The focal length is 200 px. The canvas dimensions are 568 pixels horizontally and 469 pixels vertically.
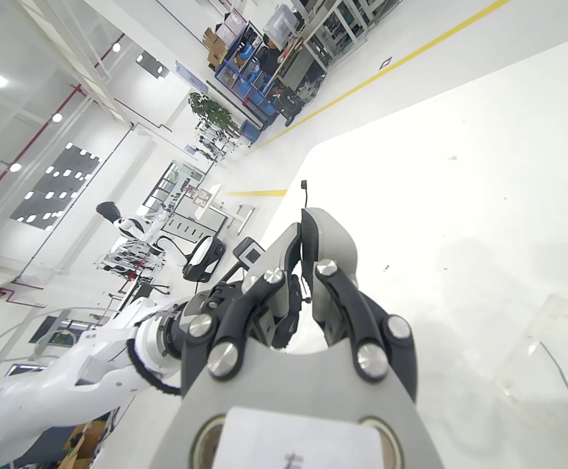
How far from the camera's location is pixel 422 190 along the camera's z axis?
33.1 centimetres

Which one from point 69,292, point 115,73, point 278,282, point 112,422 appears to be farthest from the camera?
point 115,73

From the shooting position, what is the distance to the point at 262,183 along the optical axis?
328.3 centimetres

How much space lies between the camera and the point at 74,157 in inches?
205.57

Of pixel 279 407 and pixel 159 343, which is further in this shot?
pixel 159 343

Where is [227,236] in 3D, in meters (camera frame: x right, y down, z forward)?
(-1.196, 0.273, 3.210)

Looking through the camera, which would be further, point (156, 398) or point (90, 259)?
point (90, 259)

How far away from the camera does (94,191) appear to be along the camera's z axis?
17.301ft

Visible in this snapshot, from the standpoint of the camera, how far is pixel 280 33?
3.458m

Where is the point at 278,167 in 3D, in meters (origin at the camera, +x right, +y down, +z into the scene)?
(-0.347, -0.812, 3.099)

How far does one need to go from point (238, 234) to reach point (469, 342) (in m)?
2.910

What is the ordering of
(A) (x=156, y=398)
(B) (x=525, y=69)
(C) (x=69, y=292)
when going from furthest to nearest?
(C) (x=69, y=292) > (A) (x=156, y=398) > (B) (x=525, y=69)

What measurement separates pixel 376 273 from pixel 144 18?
584.8cm

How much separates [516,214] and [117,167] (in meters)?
7.663

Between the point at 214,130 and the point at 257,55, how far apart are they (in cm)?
232.7

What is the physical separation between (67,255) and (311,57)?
6.907m

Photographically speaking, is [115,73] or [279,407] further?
[115,73]

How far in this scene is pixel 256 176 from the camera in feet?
12.195

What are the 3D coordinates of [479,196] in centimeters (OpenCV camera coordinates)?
(23.9, -3.0, 26.5)

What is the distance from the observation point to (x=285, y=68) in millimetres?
3665

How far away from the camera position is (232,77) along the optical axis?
4326 millimetres

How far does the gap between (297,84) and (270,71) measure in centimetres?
86.3

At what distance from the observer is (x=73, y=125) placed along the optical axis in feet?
17.085
